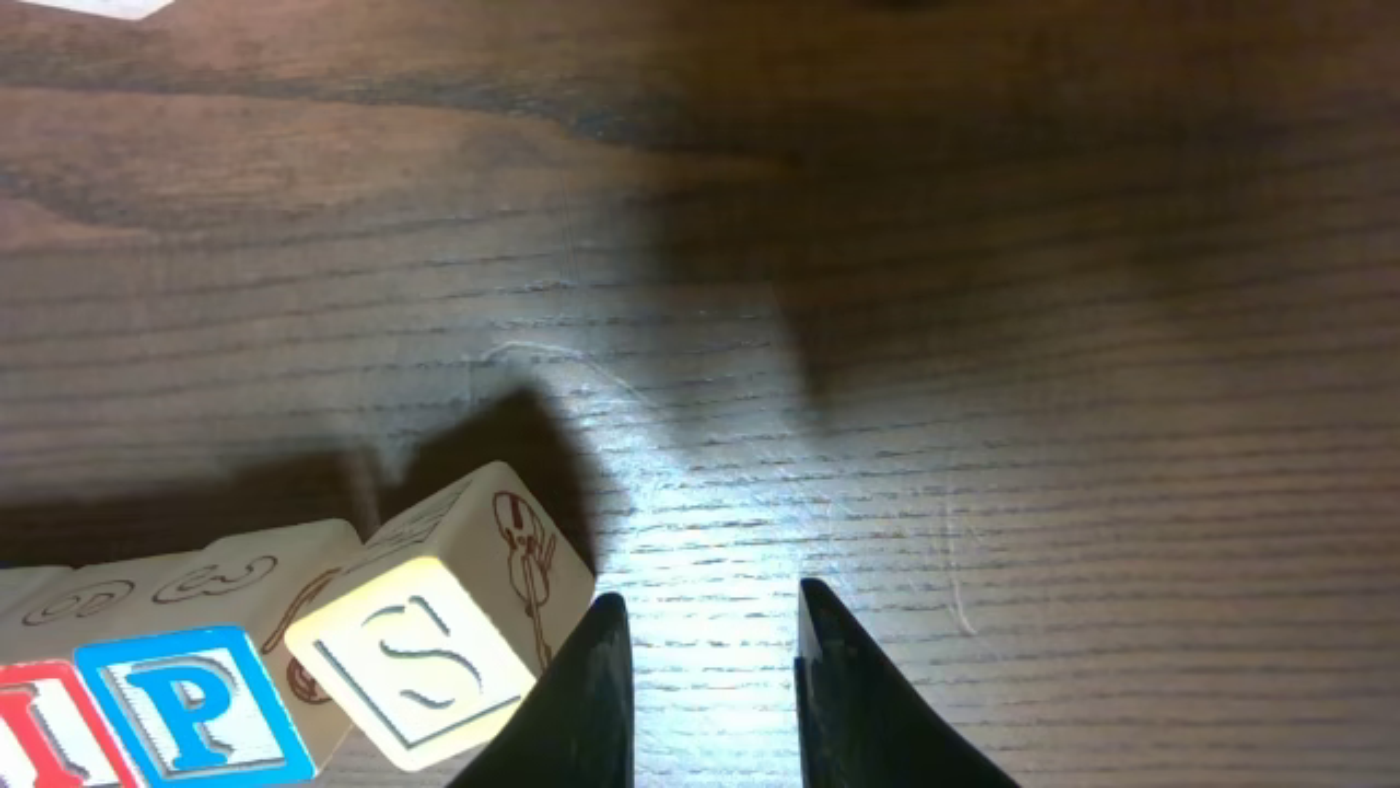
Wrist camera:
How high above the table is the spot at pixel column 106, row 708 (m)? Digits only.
0.030
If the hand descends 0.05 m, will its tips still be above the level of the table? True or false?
False
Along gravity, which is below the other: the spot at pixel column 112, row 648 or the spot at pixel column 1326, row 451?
spot at pixel column 1326, row 451
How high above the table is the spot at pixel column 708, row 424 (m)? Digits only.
0.000
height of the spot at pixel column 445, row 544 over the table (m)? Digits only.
0.025
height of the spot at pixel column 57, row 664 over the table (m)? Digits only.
0.030
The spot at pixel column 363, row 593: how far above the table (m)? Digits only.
0.029
